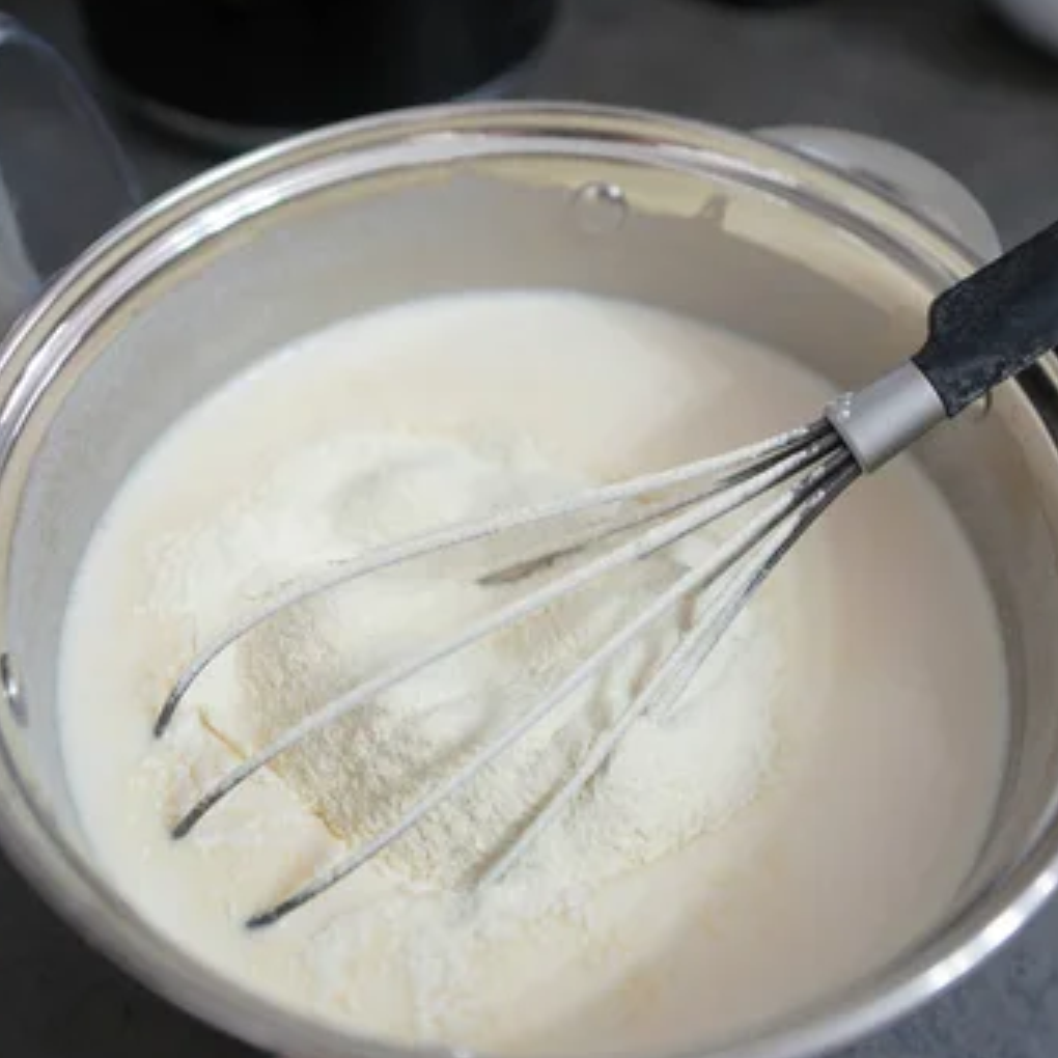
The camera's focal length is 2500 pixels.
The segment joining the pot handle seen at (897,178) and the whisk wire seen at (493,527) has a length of 5.5 inches.
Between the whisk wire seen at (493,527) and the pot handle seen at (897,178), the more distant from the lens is the pot handle.
